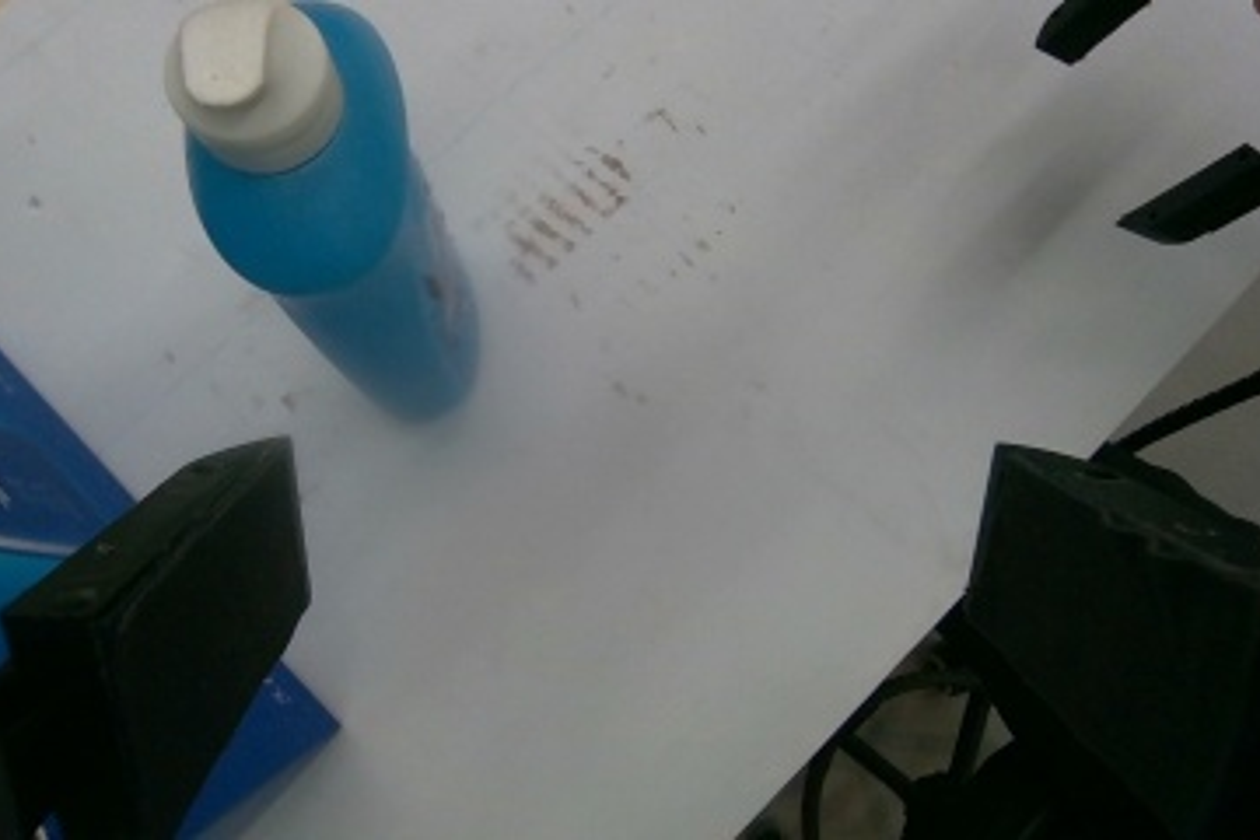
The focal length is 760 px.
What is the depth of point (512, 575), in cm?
31.9
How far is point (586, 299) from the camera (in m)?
0.338
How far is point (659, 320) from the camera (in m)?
0.337
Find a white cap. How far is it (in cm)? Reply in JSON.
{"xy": [253, 96], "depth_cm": 14.0}
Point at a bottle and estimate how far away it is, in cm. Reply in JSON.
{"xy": [323, 218], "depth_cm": 16.8}
